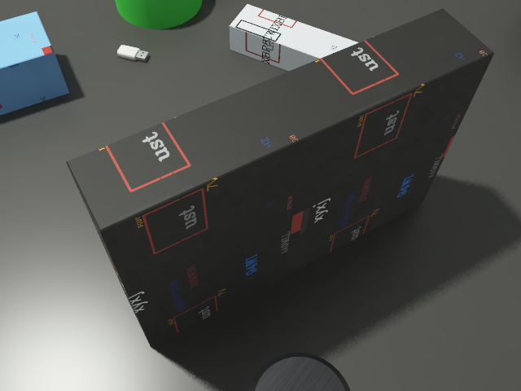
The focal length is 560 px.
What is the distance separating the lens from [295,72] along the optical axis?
0.387 metres

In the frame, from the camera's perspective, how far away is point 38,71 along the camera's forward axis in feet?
1.967

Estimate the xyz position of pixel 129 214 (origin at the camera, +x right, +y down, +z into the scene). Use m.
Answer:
(-0.075, 0.011, 0.321)

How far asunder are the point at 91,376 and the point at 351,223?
0.258m

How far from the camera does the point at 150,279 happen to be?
15.32 inches

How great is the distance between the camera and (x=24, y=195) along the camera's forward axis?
56.4 centimetres

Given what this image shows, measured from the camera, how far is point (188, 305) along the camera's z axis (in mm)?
455

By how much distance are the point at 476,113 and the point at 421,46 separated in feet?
0.873

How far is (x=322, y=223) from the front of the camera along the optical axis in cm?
47.3

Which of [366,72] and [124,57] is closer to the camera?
[366,72]

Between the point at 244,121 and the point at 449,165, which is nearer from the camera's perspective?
the point at 244,121

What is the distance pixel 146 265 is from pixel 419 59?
23.7 cm

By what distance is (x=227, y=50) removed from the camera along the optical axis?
0.685 m

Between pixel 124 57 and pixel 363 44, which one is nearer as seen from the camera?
pixel 363 44

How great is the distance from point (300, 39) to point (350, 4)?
0.139 metres

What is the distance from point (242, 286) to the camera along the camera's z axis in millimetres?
485

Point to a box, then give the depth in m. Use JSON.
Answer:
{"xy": [278, 170], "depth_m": 0.368}

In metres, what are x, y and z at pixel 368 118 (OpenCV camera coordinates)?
(0.073, -0.052, 0.378)
